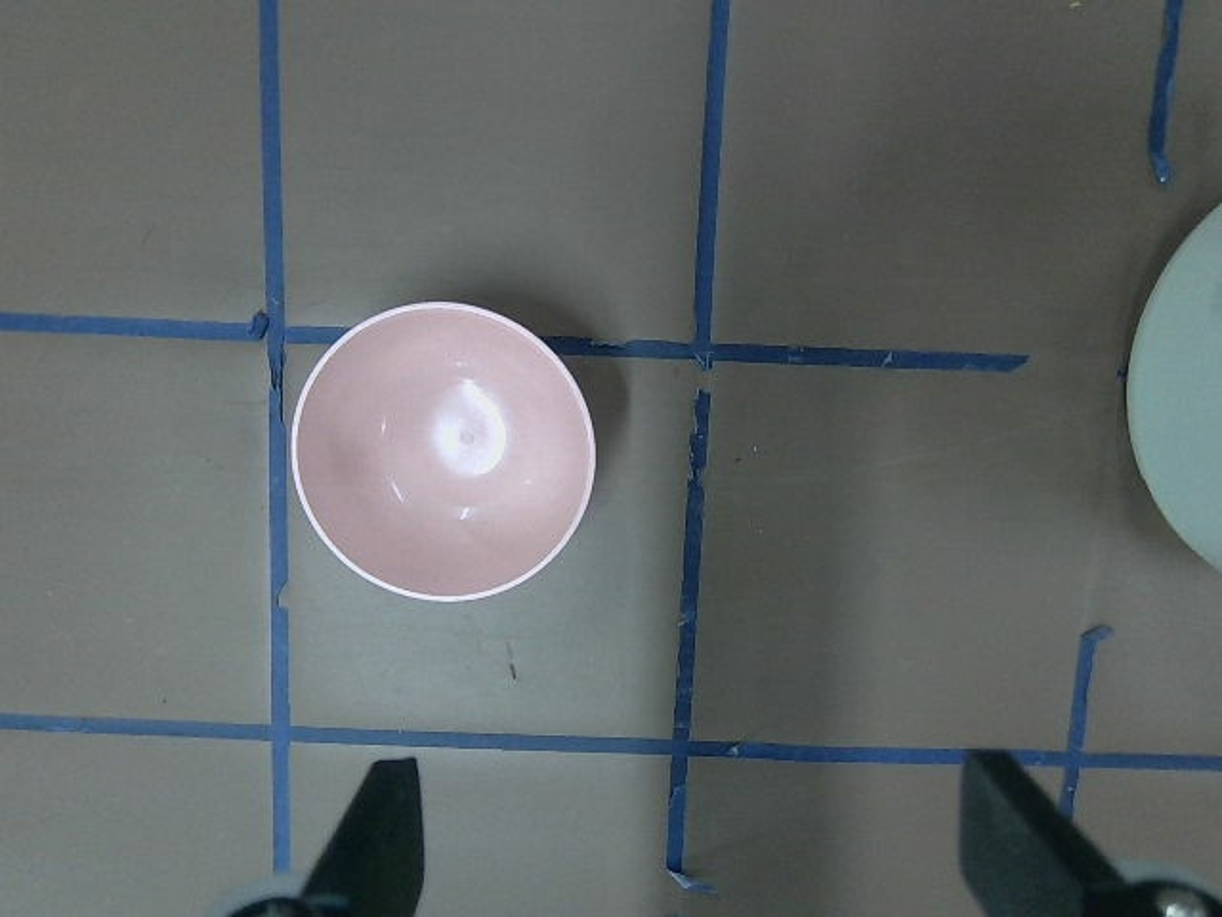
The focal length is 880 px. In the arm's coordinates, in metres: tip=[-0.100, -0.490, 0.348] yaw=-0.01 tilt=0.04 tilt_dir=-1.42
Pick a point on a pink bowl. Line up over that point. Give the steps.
Pink bowl: at (443, 434)
Spot straight below the gripper: (634, 472)
Offset right in the image ≈ -0.107 m
Offset up in the image ≈ 0.024 m
Image right, in the arm's axes = (cos(yaw), sin(yaw)) = (cos(-0.01), sin(-0.01)) = (1.000, -0.010)
Image up, in the arm's axes = (-sin(yaw), cos(yaw)) = (0.010, 1.000)
Move = offset right · image right + offset up · image up = -0.107 · (1.000, -0.010) + 0.024 · (0.010, 1.000) = (-0.107, 0.025) m
Target = tip + move = (-0.100, -0.490) + (-0.107, 0.025) = (-0.207, -0.465) m
Length of the move = √((-0.107)² + 0.025²) = 0.110 m
Already lined up (within 0.02 m)? 0.110 ≥ 0.02, so no
